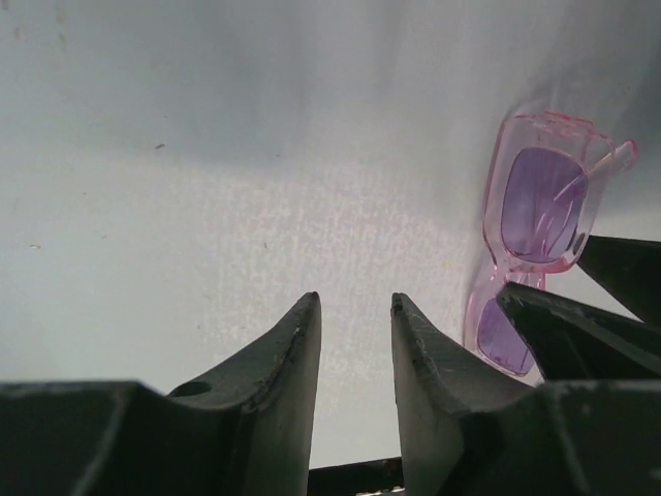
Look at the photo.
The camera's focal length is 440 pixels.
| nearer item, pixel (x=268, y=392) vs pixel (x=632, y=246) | pixel (x=268, y=392) |
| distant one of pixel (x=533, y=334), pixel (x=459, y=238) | pixel (x=459, y=238) |
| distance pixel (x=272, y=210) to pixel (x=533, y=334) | 11.7 cm |
